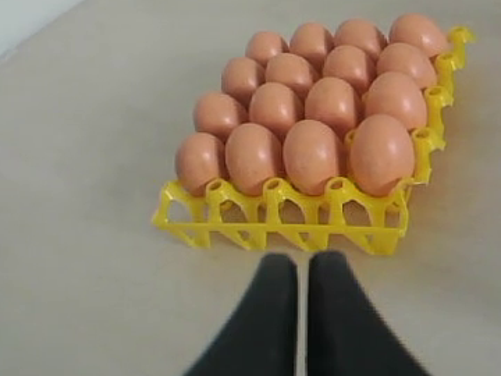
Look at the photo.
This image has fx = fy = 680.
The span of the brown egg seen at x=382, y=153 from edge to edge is 4 centimetres.
